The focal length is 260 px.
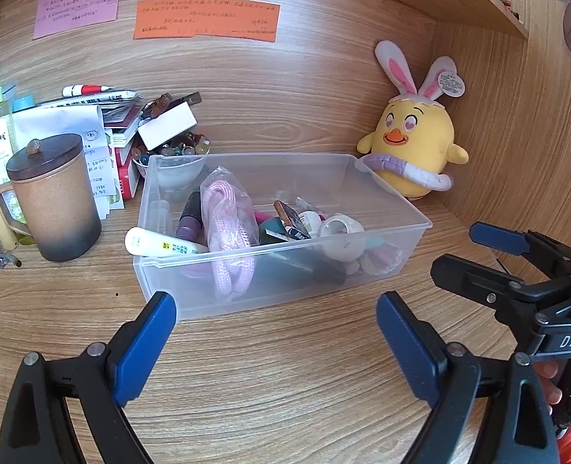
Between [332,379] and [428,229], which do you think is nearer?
[332,379]

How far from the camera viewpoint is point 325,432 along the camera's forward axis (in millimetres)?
141

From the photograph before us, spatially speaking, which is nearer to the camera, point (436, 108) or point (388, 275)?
point (388, 275)

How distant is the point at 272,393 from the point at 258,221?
0.187 m

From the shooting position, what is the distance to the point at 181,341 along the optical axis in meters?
0.182

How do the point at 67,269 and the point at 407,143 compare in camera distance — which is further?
the point at 407,143

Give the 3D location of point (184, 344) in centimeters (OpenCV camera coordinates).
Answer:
(-7.7, 8.8, 18.0)

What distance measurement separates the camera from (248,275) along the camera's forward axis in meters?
0.181

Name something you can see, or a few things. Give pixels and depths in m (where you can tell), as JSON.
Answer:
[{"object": "brown lidded mug", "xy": [56, 198], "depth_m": 0.169}, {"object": "tape roll", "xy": [341, 230]}, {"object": "yellow bunny-eared plush", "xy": [414, 151], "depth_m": 0.354}, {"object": "white tube", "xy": [161, 245], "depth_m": 0.146}, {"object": "bagged pink cord", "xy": [230, 219]}, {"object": "clear plastic bin", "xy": [384, 202]}]

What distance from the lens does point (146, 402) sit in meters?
0.135

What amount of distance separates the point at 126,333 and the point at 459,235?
45.2cm

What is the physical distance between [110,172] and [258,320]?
0.243 m

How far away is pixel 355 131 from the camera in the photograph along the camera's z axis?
46.6 cm

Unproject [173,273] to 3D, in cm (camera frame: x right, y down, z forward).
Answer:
(-7.0, 2.6, 15.3)

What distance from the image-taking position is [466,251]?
33.5cm

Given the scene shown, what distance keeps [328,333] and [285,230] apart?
9.9cm

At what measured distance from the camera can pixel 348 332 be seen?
214 millimetres

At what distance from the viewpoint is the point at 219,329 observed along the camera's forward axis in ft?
0.652
